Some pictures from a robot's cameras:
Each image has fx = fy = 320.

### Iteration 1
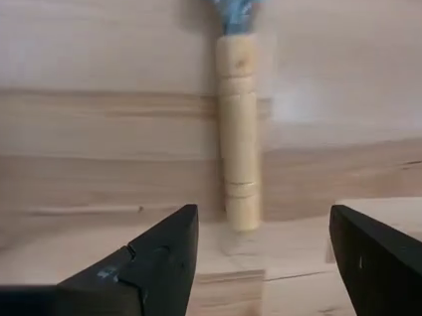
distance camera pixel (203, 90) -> Around 160 millimetres
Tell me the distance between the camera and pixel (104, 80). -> Around 150 millimetres
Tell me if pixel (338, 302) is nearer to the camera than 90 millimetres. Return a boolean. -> False

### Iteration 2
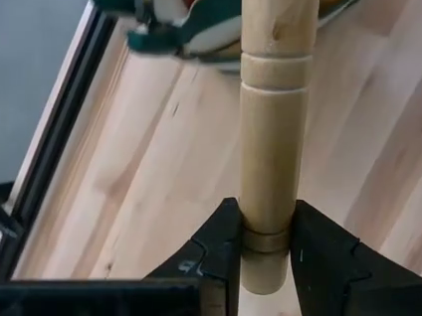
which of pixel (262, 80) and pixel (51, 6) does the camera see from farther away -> Pixel (51, 6)
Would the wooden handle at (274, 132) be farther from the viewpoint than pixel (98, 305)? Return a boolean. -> True
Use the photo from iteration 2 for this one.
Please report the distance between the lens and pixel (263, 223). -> Around 91 millimetres
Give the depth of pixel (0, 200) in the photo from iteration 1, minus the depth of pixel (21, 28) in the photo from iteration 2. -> -1270 millimetres
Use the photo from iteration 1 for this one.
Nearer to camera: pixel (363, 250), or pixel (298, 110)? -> Pixel (363, 250)
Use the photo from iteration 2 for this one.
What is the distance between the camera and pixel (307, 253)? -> Around 83 millimetres
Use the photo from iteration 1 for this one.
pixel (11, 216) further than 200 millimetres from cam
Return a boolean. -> False
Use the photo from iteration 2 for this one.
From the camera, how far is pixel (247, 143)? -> Around 83 millimetres
